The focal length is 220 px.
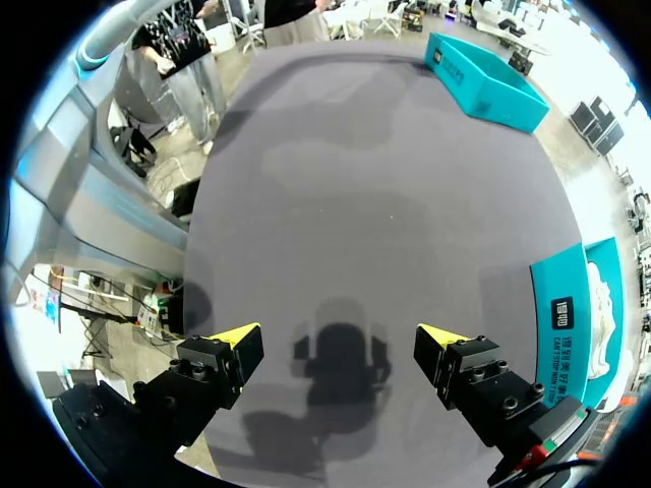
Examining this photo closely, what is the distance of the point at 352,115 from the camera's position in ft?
1.318

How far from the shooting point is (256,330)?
103 millimetres

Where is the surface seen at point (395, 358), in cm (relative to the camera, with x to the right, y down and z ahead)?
(7.8, 15.2, 26.7)

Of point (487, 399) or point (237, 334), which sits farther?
point (237, 334)

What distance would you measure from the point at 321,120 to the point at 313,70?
285 mm

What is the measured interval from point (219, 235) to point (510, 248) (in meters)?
0.526

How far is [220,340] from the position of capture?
8.0 cm

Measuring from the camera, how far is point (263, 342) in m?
0.274

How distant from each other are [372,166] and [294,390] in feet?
1.270

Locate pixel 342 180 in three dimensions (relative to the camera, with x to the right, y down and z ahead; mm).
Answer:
(5, -118, 350)

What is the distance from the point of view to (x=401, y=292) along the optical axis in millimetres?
294

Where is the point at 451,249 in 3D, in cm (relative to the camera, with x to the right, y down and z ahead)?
(17.8, -0.1, 31.0)

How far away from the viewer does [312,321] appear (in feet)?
0.936

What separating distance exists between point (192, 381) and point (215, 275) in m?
0.295

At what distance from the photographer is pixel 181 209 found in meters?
0.824

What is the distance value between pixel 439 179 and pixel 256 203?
13.00 inches

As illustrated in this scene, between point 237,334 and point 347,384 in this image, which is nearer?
point 237,334

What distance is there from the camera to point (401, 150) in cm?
36.8

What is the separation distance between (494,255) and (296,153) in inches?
16.12

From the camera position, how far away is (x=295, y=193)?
344mm

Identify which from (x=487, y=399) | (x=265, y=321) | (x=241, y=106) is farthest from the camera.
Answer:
(x=241, y=106)

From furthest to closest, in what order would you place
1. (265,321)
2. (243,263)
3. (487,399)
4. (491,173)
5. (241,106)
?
(241,106)
(491,173)
(243,263)
(265,321)
(487,399)
